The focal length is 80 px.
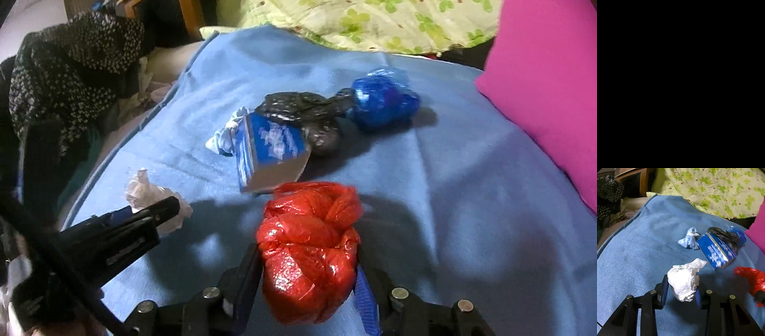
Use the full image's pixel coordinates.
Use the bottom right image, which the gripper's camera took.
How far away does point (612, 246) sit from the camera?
0.178 metres

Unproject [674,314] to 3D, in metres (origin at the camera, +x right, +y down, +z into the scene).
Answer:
(-0.011, 0.100, 0.097)

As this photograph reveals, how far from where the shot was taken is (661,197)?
41.2 cm

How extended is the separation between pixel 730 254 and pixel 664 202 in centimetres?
43.0

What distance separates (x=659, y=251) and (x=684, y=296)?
0.432 feet

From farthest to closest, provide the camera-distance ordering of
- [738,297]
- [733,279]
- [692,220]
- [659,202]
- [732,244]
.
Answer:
1. [659,202]
2. [692,220]
3. [732,244]
4. [733,279]
5. [738,297]

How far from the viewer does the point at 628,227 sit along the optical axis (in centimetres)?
26.3

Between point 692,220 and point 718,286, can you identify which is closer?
point 718,286

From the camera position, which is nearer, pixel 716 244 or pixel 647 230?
pixel 716 244

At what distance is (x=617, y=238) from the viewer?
0.205m

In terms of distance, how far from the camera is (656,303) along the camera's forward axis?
0.063m

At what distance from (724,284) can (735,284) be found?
0.035m

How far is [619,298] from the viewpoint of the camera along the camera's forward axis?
0.094 m

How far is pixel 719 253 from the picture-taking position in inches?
6.27

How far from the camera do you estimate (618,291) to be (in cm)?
10.2

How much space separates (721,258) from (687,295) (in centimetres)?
11.6

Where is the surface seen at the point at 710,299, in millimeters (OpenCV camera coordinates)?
(28, 45, 62)
